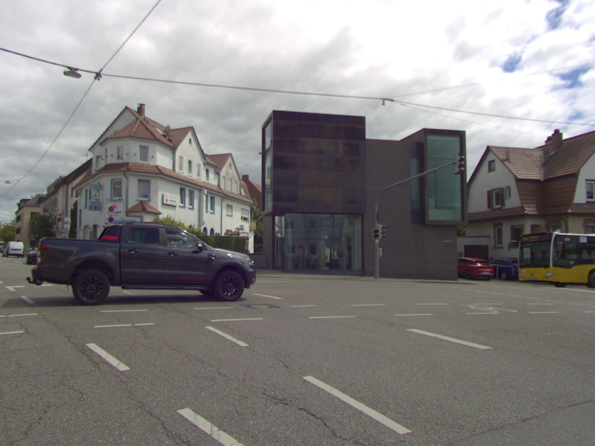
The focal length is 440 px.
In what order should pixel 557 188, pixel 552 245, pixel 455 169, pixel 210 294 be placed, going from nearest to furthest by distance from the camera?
pixel 210 294 → pixel 455 169 → pixel 552 245 → pixel 557 188

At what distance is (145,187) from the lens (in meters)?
35.9

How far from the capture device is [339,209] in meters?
27.8

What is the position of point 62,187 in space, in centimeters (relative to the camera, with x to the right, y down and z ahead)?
(-3322, -485, 5962)

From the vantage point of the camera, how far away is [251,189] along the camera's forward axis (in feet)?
231

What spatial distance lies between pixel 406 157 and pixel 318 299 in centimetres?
1977

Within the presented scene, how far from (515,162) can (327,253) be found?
27.9 metres

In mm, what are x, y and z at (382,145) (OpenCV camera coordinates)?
(5483, -4930, 29492)

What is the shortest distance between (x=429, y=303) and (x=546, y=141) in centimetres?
3352

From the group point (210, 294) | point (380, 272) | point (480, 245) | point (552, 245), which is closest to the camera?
point (210, 294)

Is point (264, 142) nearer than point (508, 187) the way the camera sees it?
Yes

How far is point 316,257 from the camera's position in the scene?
59575 millimetres

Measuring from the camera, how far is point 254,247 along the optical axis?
65.4 metres

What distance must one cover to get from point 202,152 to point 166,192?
871 centimetres

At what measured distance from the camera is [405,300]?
12787mm

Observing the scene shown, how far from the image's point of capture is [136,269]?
31.6 ft

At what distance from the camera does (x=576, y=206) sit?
106ft

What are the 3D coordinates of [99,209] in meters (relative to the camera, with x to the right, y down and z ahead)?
(-16.40, -1.05, 35.20)

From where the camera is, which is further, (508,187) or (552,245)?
(508,187)

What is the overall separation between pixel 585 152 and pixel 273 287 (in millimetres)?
28393

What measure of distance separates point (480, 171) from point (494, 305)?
28.8 metres

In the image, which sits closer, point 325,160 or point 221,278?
point 221,278

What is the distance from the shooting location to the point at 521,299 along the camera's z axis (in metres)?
15.2
